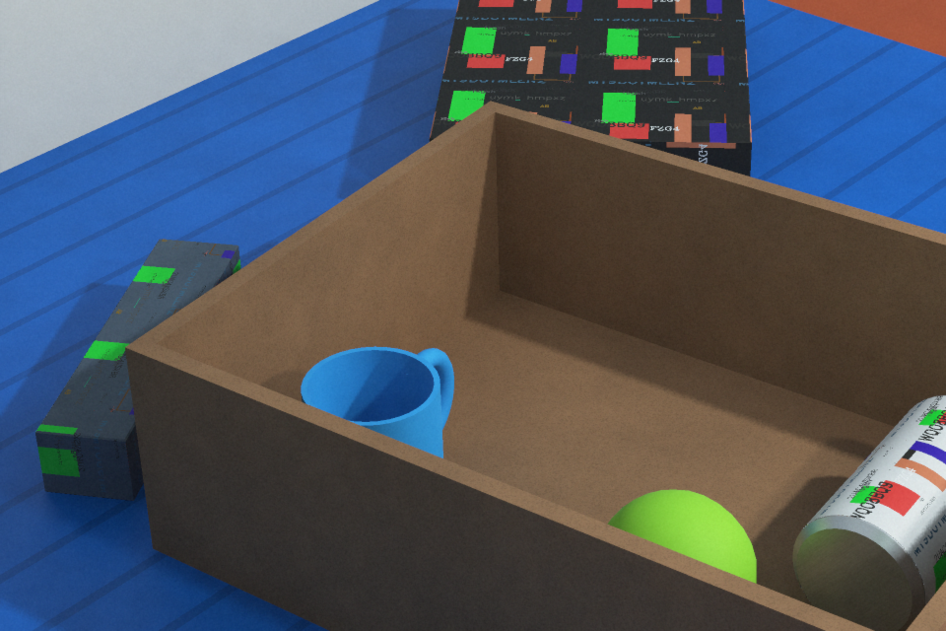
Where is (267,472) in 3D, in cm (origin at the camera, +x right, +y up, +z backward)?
(-9.4, -7.2, -97.7)

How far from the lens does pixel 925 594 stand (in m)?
0.953

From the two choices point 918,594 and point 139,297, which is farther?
point 139,297

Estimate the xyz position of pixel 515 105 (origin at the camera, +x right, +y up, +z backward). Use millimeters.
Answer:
(27, 132, -1337)

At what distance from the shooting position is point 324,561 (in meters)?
0.983

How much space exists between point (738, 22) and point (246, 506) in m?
0.592

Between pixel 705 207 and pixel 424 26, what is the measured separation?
493 millimetres

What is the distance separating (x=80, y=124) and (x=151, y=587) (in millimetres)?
489

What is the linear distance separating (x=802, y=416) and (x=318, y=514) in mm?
300

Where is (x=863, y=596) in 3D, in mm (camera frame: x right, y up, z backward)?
(178, -128, -968)

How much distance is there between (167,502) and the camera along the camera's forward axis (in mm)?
1035

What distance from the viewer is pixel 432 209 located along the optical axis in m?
1.165

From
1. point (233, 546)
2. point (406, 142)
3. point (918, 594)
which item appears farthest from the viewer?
point (406, 142)

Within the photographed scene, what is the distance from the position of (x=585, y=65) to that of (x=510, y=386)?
299 millimetres

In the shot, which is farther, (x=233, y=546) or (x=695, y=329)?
(x=695, y=329)

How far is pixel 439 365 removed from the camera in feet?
3.536

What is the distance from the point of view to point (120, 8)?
1.426 m

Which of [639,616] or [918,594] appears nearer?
[639,616]

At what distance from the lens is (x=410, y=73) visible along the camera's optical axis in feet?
4.942

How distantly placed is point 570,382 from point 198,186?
1.085 feet

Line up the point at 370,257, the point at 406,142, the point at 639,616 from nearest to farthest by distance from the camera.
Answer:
the point at 639,616
the point at 370,257
the point at 406,142

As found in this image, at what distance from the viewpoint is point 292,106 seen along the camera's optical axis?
4.814 ft

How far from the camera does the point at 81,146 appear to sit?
56.18 inches
